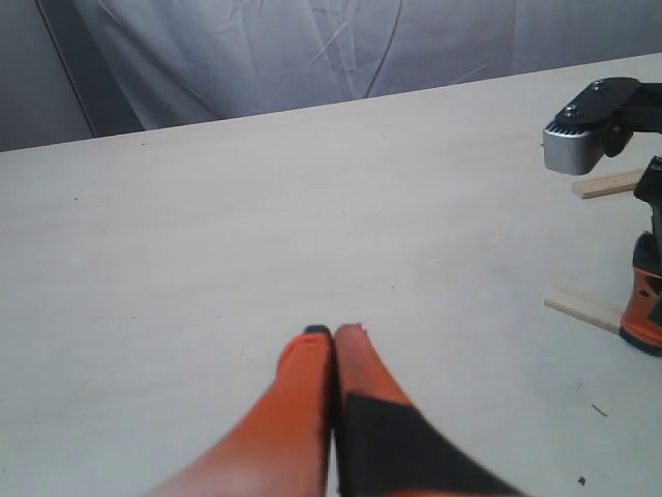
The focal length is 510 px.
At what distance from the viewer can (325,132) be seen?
615mm

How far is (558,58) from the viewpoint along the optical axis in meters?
0.810

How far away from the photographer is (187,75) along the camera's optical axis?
86.4cm

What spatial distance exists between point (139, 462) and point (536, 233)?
0.324 meters

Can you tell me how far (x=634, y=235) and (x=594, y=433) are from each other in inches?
7.30

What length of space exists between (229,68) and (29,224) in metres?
0.421

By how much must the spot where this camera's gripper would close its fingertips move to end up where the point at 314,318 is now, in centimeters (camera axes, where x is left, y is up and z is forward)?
(1.2, -3.4, 24.3)

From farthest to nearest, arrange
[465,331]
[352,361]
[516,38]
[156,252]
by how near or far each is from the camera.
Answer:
[516,38] → [156,252] → [465,331] → [352,361]

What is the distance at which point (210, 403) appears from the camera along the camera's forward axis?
315 millimetres

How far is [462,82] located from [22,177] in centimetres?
64.4

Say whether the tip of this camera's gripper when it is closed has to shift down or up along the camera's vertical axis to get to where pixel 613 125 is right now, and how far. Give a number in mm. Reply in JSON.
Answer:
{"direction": "up", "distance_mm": 78}

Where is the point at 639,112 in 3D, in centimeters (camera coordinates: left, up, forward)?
(-13.9, 5.1, 23.0)

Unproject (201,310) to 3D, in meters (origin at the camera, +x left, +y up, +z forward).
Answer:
(0.096, -0.064, 0.385)

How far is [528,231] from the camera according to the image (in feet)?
1.355

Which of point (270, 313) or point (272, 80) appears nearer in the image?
point (270, 313)

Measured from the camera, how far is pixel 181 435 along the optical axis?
299mm

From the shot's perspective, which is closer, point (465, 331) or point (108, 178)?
point (465, 331)

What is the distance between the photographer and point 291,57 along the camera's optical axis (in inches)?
31.25

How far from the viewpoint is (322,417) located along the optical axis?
0.080 meters

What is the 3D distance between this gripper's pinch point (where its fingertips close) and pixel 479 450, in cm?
18.9

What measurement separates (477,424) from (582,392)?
6.4cm

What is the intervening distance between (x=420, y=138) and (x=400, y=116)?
65 mm

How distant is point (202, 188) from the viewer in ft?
1.761

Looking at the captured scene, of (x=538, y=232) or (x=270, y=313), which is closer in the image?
(x=270, y=313)

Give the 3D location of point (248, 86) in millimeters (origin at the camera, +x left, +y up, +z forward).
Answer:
(131, 228, 836)

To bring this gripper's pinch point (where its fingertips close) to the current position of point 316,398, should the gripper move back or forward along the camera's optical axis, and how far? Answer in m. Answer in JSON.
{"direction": "back", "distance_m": 0.036}

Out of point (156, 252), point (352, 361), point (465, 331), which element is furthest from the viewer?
point (156, 252)
